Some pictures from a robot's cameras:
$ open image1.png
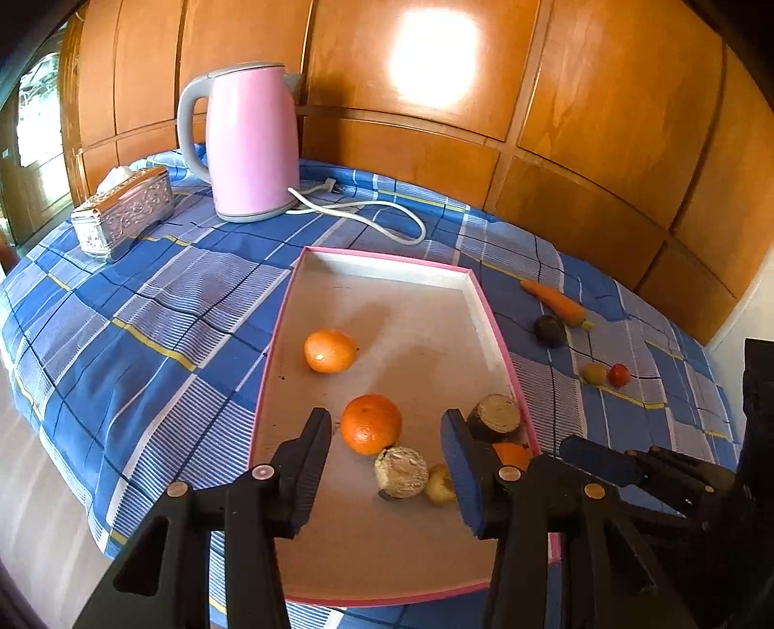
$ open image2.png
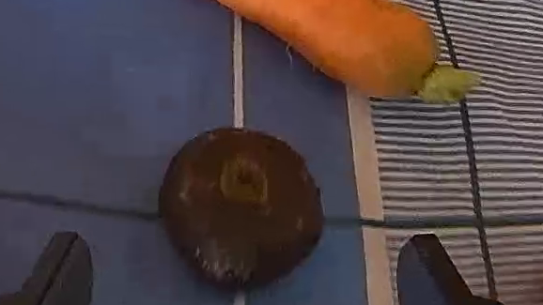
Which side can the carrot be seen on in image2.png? right
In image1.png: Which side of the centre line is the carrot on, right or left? right
